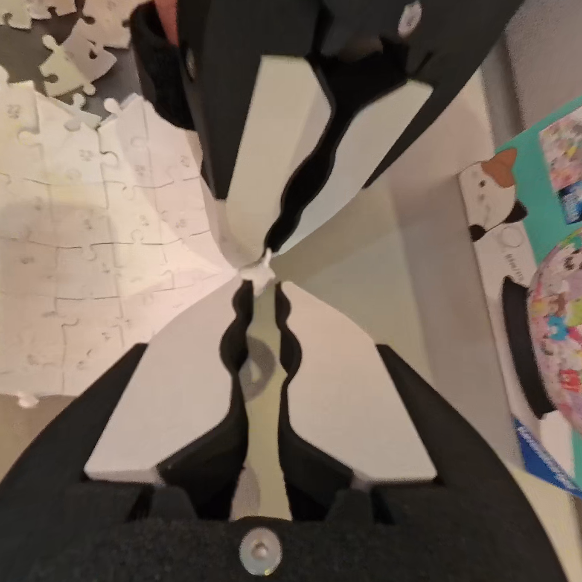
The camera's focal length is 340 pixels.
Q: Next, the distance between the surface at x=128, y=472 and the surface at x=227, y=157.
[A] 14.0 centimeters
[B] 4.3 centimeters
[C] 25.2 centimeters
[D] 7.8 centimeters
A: D
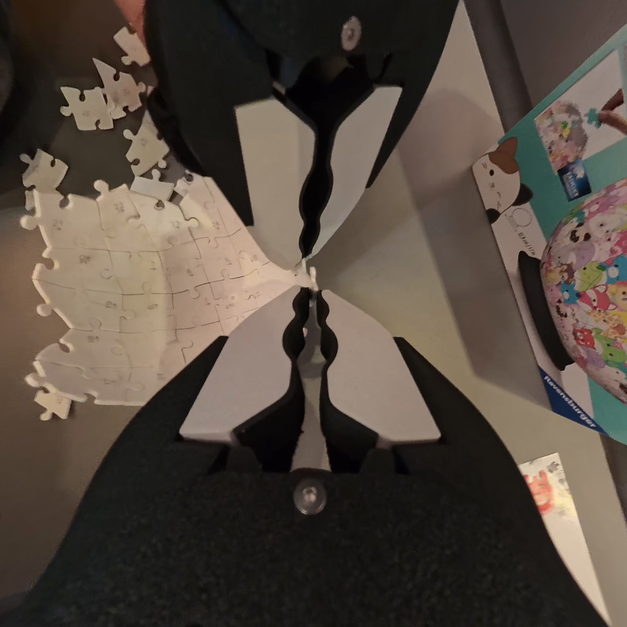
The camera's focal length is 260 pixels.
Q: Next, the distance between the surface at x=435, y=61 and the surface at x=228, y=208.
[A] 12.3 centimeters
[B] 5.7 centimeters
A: A
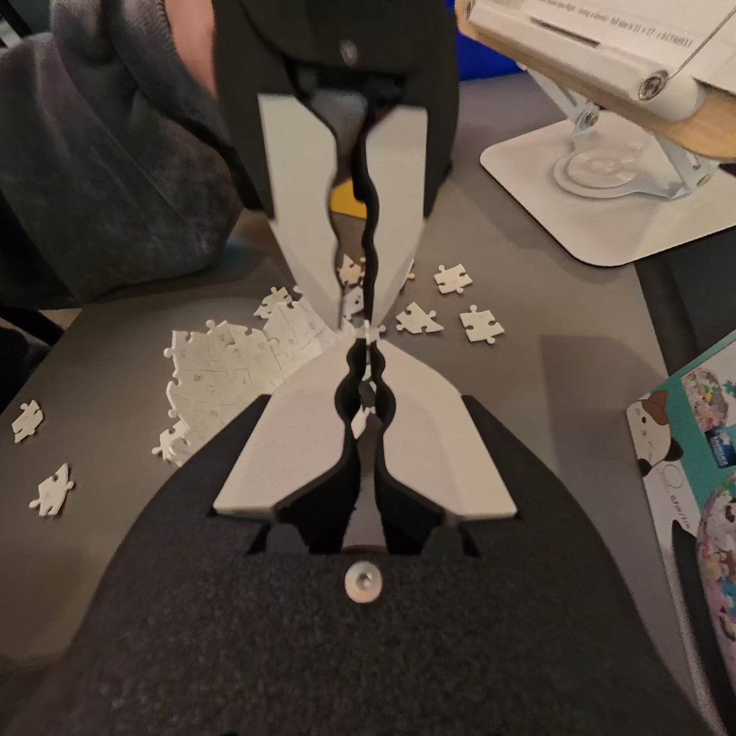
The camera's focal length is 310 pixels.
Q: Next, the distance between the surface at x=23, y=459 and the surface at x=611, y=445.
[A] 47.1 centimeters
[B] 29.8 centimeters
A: A
